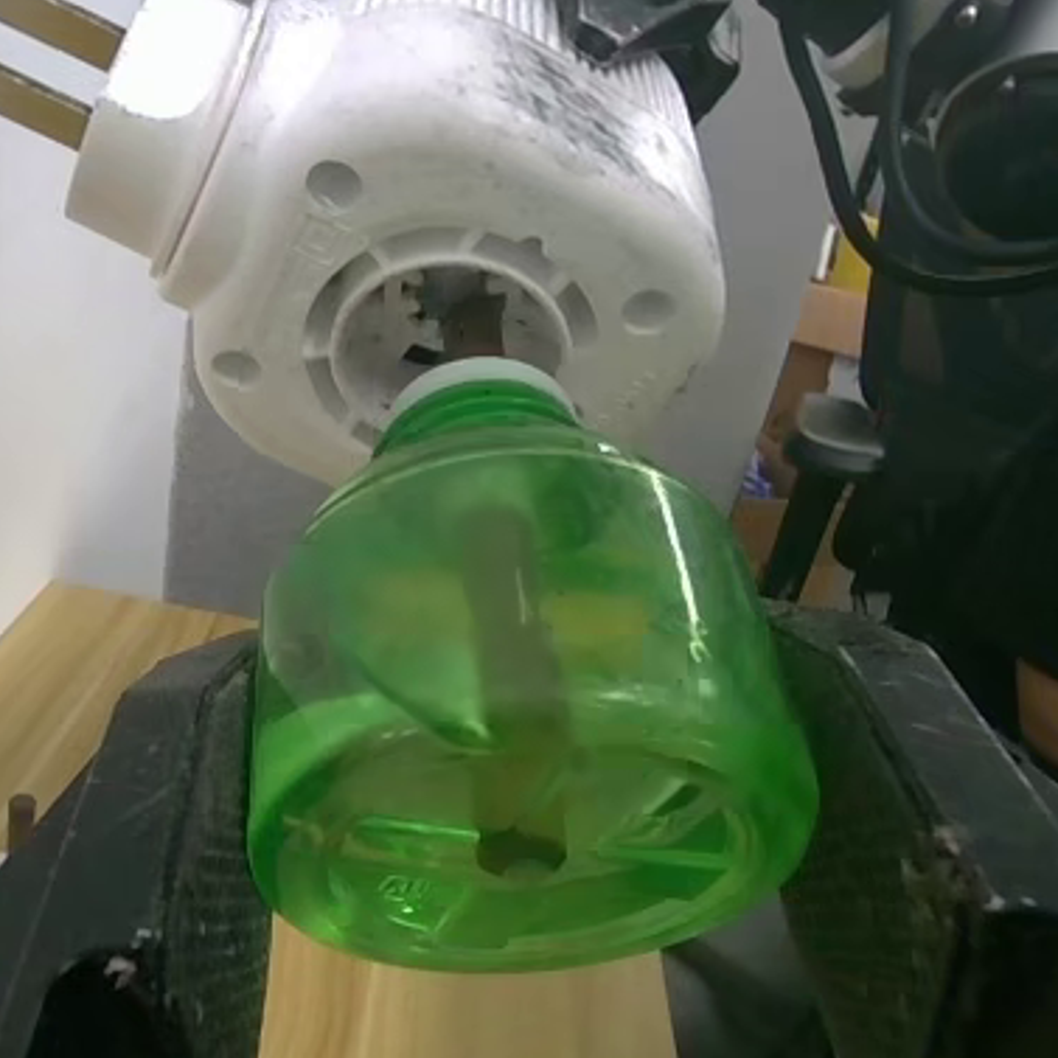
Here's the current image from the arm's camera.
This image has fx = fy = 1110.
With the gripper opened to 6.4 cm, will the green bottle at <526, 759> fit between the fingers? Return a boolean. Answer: true
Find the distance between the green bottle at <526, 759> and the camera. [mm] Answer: 75 mm.
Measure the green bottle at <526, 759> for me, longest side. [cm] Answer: My estimate is 5.5 cm.
